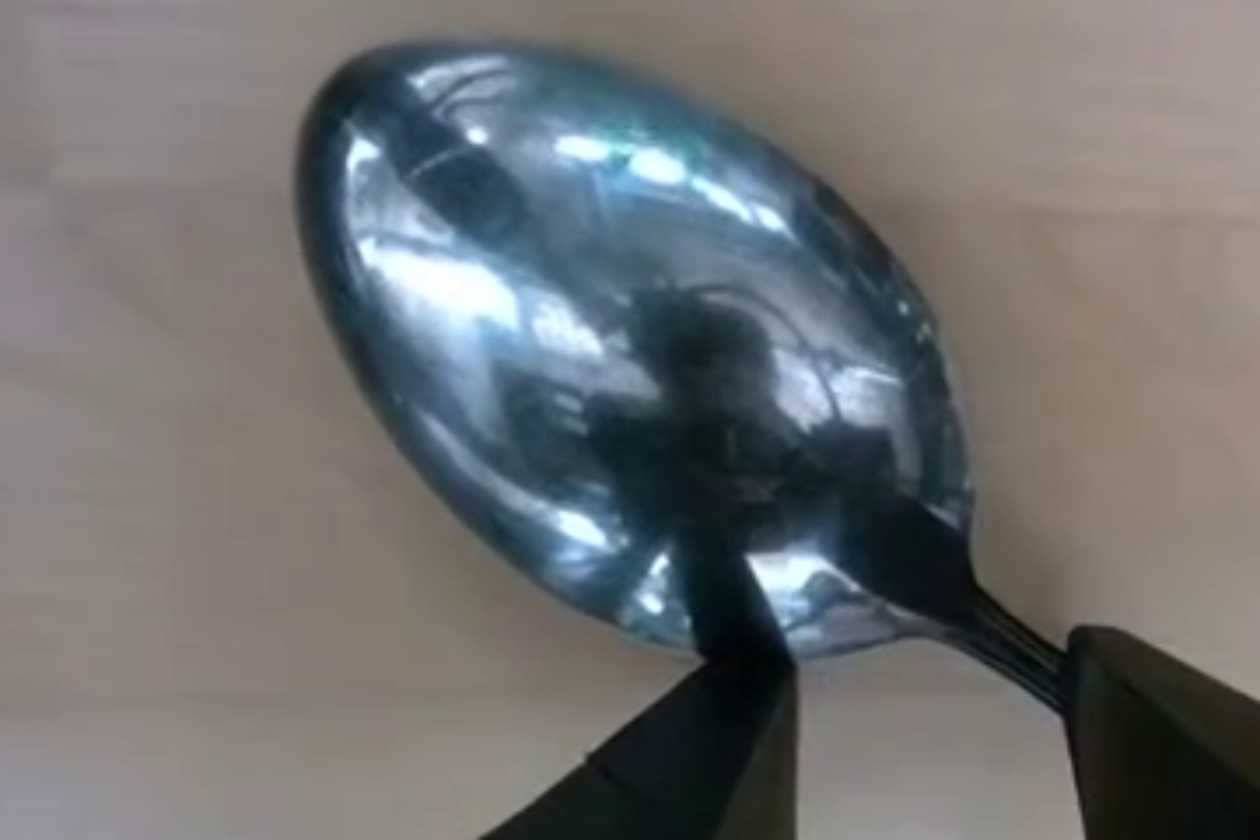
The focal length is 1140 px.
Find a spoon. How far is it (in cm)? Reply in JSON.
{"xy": [635, 323], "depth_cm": 8.8}
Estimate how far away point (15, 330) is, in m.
0.095
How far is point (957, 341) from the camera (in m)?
0.104
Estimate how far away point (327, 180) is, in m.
0.087
